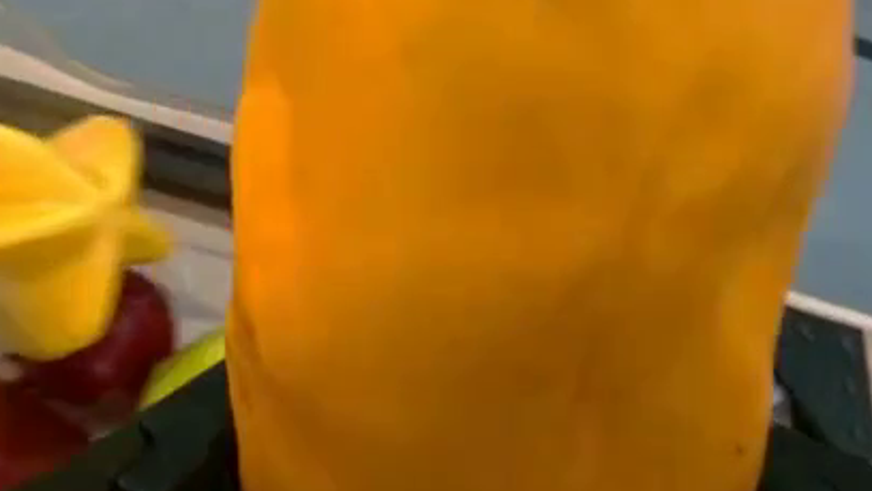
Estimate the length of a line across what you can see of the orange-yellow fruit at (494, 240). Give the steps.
Actual span ≈ 5.1 cm
Edges: (234, 240), (800, 240)
Span in the image = 800 - 234 = 566 px
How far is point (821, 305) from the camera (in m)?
0.32
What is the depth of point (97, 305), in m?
0.17
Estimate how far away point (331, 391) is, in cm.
6.0
